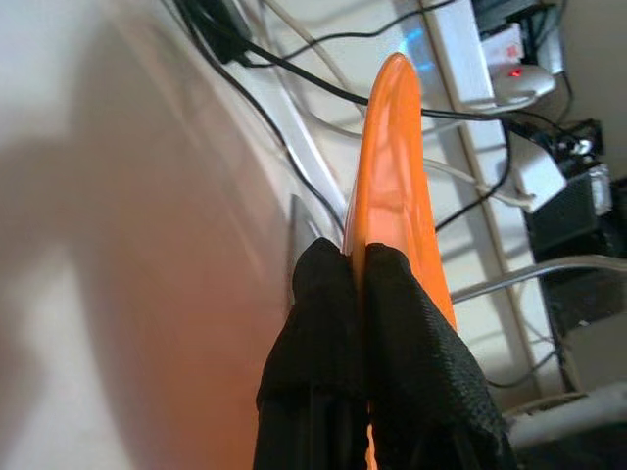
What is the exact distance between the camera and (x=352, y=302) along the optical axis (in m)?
0.074

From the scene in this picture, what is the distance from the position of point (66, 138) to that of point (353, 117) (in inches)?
14.27

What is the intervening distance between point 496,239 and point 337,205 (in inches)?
9.32

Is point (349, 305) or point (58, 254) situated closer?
point (349, 305)

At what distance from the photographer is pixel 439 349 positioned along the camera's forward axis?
0.200ft

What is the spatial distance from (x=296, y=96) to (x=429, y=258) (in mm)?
299

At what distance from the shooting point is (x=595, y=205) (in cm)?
65.3

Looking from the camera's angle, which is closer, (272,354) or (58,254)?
(272,354)

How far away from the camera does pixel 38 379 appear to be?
3.91 inches

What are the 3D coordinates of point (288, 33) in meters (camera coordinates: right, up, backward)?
(-0.028, 0.209, -0.399)

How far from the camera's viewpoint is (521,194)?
0.482 metres

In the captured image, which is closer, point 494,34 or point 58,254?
point 58,254

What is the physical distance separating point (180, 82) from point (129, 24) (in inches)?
1.84

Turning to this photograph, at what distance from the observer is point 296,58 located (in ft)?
1.343

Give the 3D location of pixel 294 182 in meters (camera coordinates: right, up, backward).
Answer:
(-0.025, 0.064, -0.454)

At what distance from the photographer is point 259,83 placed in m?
0.425

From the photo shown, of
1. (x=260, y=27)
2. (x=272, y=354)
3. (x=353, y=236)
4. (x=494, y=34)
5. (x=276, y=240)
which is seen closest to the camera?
(x=272, y=354)

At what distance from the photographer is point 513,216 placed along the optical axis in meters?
0.526

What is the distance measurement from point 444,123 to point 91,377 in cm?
46.6

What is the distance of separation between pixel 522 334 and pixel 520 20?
19.01 inches

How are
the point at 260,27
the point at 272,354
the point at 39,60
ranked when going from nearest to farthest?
the point at 272,354, the point at 39,60, the point at 260,27

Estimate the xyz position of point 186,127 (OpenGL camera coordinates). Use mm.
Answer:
(-85, 73, -258)

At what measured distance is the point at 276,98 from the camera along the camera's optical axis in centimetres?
44.2
